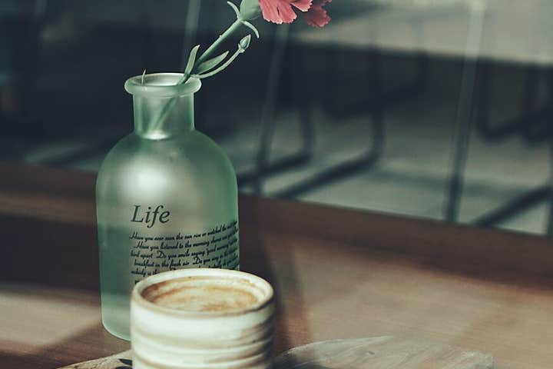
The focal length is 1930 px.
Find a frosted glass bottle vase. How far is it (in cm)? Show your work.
Pixel: (163, 197)
Edges: (126, 337), (180, 74)
Size in the image = sqrt((180 - 126)^2 + (337 - 74)^2) = 268 px
Physical size ≈ 15.9 cm
Depth = focal length * physical size / size in the image = 1930 * 15.9 / 268 = 114.5 cm
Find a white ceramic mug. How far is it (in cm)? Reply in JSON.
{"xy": [202, 358], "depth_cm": 99.3}
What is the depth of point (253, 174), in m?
3.226
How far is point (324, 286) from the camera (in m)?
1.315
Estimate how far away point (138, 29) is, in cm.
385.0
